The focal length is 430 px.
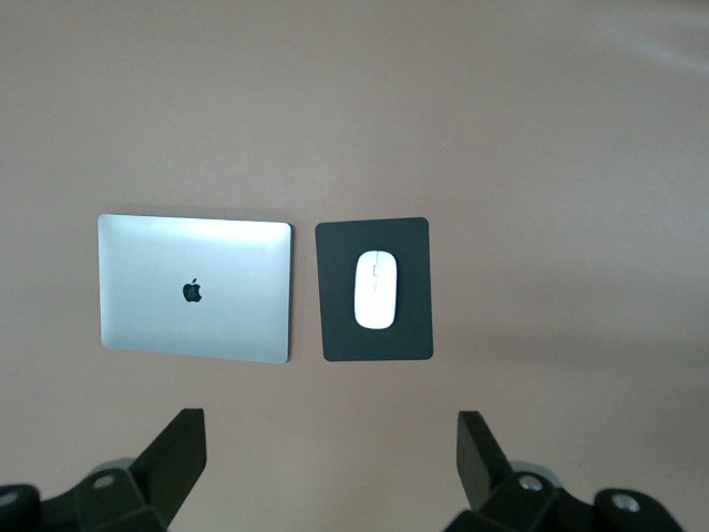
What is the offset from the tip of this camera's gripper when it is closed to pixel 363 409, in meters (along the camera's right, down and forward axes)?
(0.019, 0.149, 0.488)

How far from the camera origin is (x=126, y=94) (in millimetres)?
635

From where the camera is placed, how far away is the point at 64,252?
26.45 inches

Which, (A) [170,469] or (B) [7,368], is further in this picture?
(B) [7,368]

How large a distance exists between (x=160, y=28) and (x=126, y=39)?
5.4 cm

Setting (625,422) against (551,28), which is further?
(625,422)

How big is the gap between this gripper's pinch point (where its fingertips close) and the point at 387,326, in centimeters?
47.2

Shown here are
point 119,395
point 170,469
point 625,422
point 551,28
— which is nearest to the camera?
point 170,469

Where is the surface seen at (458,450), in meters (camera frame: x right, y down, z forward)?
(0.036, 0.064, 0.152)

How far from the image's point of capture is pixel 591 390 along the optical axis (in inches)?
24.22

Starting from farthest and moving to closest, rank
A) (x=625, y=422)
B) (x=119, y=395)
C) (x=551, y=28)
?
(x=119, y=395) > (x=625, y=422) > (x=551, y=28)

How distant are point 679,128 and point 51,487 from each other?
110.8 centimetres

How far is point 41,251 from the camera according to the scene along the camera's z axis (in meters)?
0.675

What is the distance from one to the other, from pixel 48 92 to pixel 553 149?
2.452ft

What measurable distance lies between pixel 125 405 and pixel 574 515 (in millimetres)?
747

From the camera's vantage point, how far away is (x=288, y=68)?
607mm

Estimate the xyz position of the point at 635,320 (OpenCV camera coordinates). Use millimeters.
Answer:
(390, 70, 598)

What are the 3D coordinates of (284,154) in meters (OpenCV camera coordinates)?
(-0.107, -0.168, 0.621)

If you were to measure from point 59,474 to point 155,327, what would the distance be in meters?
0.322

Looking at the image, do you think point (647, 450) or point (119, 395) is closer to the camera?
point (647, 450)

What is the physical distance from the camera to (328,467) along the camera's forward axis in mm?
669

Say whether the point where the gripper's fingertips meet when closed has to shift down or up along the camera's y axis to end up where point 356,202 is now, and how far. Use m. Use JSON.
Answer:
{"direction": "up", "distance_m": 0.161}

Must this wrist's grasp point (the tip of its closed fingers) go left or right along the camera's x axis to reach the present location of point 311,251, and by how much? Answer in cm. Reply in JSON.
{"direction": "left", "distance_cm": 5.8}

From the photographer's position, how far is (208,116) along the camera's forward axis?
62.6 centimetres

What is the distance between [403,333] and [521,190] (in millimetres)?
261

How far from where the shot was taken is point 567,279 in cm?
60.2

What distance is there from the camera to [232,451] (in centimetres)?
68.2
